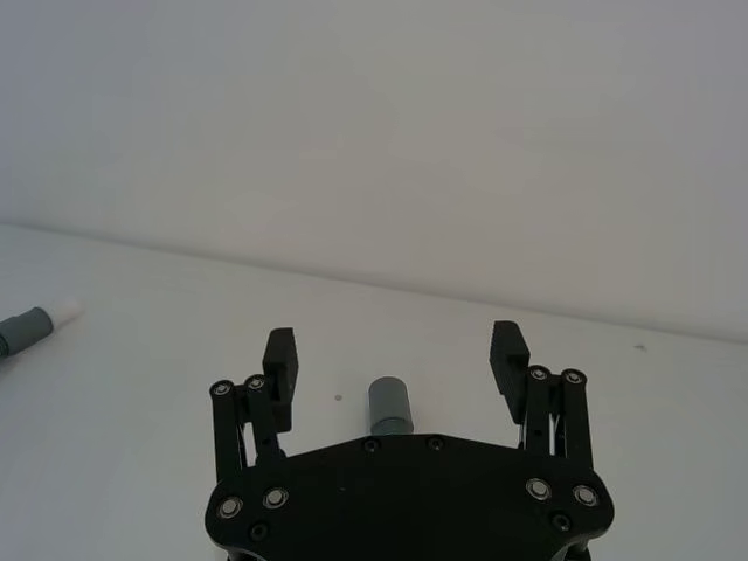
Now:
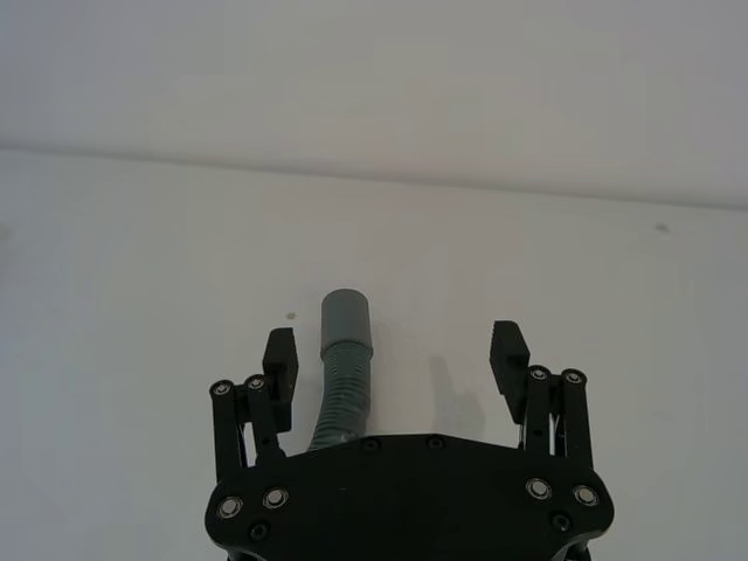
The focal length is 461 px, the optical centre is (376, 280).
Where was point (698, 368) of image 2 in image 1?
[667, 465]
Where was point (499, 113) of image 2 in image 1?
[506, 254]
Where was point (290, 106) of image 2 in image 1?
[340, 234]
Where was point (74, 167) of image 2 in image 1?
[151, 265]
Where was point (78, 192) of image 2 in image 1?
[156, 286]
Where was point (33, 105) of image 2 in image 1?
[124, 213]
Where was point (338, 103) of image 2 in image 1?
[379, 235]
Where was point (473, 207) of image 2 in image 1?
[484, 325]
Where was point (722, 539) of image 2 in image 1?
out of view
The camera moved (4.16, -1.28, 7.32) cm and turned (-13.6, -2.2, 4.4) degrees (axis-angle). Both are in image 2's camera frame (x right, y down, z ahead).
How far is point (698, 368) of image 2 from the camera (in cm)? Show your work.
Match in image 1: (667, 465)
Lens distortion: small
With the camera's turn undone = (667, 465) rotated by (13.6, 2.2, -4.4) degrees = (683, 328)
Parallax in y = 328 - 368 = -40 px
Pixels from centre = 328 - 280 = 48 px
Depth = (focal length * move down - pixels from centre * move ahead) / parallax = (461 * (-1.28) - 48 * 7.32) / (-40) = (-590.08 - 351.36) / (-40) = -941.44 / (-40) = 23.5 cm
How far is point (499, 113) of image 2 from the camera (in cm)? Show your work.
Match in image 1: (506, 254)
Lens distortion: small
With the camera's turn undone = (506, 254) rotated by (13.6, 2.2, -4.4) degrees = (525, 128)
Parallax in x = 525 - 499 = 26 px
Pixels from centre = 525 - 376 = 149 px
Depth = (focal length * move right - pixels from centre * move ahead) / parallax = (461 * 4.16 - 149 * 7.32) / 26 = (1917.76 - 1090.68) / 26 = 827.08 / 26 = 31.8 cm
